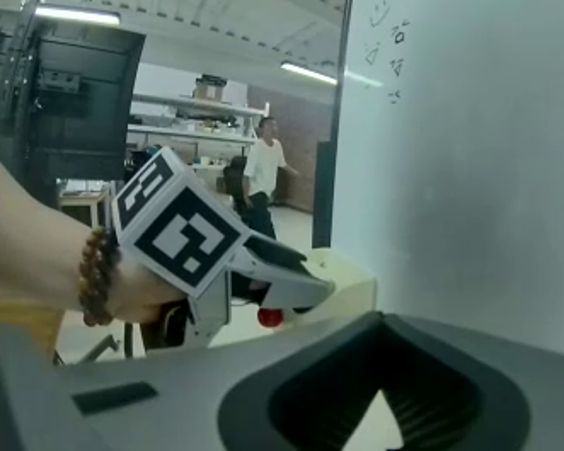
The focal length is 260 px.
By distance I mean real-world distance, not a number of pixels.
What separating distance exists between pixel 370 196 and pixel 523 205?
0.182 meters

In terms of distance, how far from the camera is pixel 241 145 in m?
3.855

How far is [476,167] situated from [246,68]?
414.0 cm

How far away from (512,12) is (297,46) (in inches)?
155.14

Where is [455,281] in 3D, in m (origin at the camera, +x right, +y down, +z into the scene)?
(0.147, 0.056, 0.192)

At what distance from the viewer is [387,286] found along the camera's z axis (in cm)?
28.1

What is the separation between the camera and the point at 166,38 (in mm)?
3130

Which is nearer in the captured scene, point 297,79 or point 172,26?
point 172,26

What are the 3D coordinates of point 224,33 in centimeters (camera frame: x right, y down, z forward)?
(-98.0, -251.3, 310.9)

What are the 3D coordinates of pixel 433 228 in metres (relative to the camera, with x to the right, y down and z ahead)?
(0.137, 0.007, 0.211)

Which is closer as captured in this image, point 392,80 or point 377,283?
point 392,80

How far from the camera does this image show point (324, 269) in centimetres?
33.7

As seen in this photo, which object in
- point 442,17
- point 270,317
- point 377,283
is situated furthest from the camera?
point 270,317

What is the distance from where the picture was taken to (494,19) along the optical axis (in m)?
0.117

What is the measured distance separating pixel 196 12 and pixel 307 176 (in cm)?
293.1

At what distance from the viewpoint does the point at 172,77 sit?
3.850 meters

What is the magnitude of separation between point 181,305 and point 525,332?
0.272 metres

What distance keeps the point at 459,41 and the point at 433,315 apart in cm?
26.9

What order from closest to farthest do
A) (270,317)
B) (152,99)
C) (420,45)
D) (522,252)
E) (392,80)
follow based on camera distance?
(522,252), (420,45), (392,80), (270,317), (152,99)

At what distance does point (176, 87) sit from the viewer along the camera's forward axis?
3.873 metres

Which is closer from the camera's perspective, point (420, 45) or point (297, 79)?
point (420, 45)

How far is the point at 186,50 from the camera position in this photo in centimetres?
329.0

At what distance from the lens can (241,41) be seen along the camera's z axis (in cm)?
326.7
